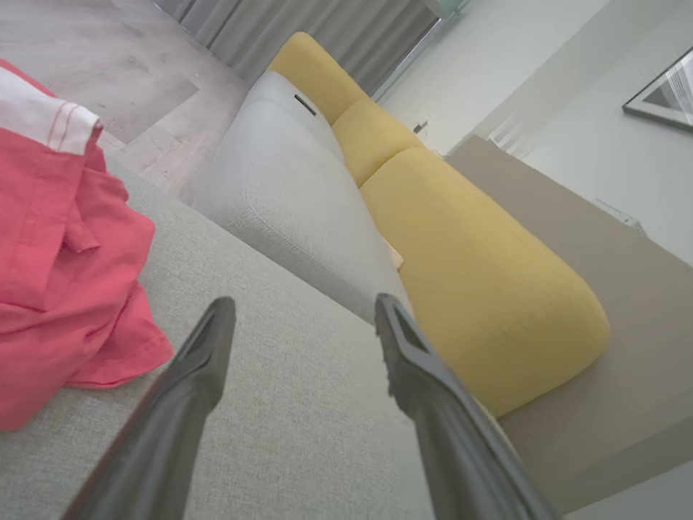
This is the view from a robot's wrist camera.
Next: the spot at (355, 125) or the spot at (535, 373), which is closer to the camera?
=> the spot at (535, 373)
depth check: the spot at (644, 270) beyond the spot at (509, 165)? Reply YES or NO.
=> NO
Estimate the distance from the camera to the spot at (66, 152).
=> 162 mm
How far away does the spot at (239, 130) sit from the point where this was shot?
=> 1137 mm
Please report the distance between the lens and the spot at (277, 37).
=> 3166 mm
